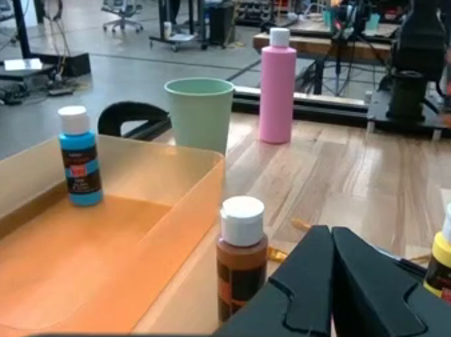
Measured sideways from the fingers, the position of the brown paint bottle at pixel column 243, row 241 is 0.039 m to the left.
The end effector points straight at the translucent orange tray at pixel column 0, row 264 after shifting 0.241 m to the left and 0.124 m down.
In this image, the white cap at pixel column 240, row 213 sits on the gripper's left.
For the fingertips to be even with the brown paint bottle at pixel column 243, row 241, the arm must advance 0.140 m.
